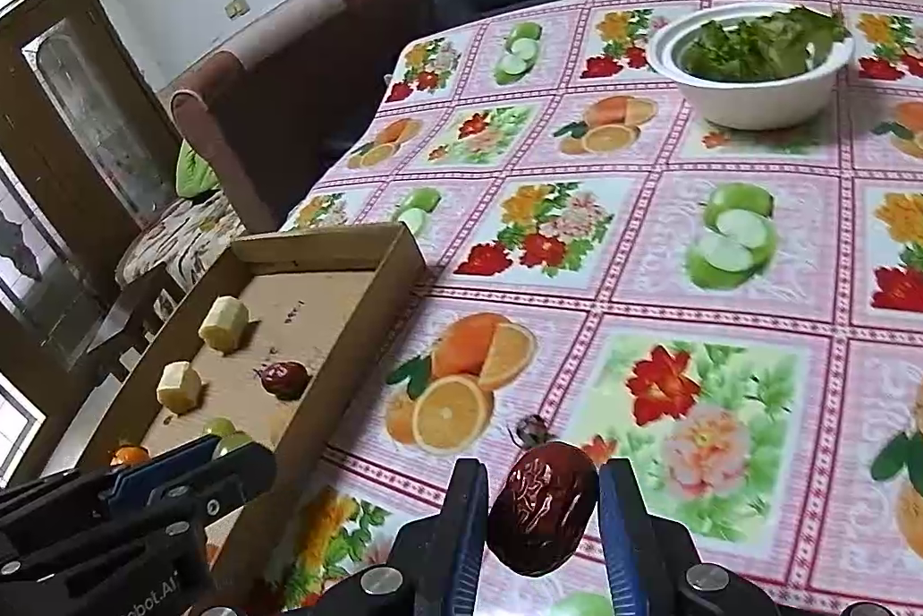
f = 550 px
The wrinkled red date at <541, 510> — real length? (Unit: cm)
3.1 cm end to end.
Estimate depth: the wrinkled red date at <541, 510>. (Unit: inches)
4.5 in.
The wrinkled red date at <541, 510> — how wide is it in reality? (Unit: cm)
2.0 cm wide.
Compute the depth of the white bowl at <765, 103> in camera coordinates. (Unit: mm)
303 mm from the camera.
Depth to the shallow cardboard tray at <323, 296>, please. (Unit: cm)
Looks like 37.5 cm.
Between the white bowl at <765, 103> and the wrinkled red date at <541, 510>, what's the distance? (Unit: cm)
It comes to 29.7 cm.
